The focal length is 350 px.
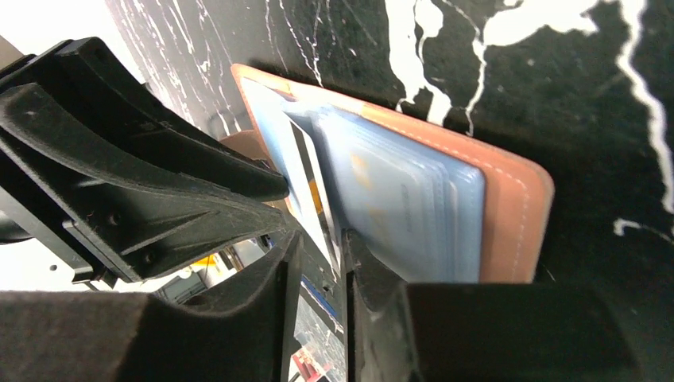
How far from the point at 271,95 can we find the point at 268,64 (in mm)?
15

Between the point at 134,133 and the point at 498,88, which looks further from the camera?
the point at 134,133

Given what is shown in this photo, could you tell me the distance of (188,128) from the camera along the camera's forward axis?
181 mm

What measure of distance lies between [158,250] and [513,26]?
0.605 feet

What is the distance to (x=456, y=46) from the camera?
2.90 inches

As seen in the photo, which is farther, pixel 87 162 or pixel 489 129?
pixel 87 162

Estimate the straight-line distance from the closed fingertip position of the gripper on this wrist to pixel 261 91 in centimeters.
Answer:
7.1

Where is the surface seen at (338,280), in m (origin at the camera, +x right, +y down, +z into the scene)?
(0.000, 0.059, 0.239)

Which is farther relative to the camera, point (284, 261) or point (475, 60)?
point (284, 261)

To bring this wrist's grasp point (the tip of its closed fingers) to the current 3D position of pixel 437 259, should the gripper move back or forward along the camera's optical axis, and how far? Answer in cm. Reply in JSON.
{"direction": "back", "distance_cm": 4.1}

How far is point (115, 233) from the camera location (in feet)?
0.525

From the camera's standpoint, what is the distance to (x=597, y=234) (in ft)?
0.229

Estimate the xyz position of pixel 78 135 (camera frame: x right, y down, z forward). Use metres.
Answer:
(-0.101, -0.023, 0.132)

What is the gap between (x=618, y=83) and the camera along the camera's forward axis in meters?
0.054

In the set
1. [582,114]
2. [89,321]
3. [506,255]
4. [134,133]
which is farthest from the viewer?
[134,133]

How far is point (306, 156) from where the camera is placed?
143 millimetres

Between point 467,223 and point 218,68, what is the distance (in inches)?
7.34

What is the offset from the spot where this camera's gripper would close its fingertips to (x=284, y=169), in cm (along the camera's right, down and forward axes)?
(-2.0, -3.1, 3.3)

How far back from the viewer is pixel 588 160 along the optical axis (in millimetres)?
64

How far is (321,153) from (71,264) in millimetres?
134

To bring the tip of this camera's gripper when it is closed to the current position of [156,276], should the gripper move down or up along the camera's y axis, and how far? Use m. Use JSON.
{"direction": "down", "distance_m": 0.025}

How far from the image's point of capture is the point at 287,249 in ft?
0.399

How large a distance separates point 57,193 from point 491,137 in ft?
0.516

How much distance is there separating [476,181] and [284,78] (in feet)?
0.315

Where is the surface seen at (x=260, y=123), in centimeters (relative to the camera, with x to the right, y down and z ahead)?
(-4.1, -3.7, 18.2)

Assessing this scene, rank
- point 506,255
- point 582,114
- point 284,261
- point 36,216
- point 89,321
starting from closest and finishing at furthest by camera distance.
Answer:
point 89,321
point 582,114
point 506,255
point 284,261
point 36,216

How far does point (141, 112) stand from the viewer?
0.545ft
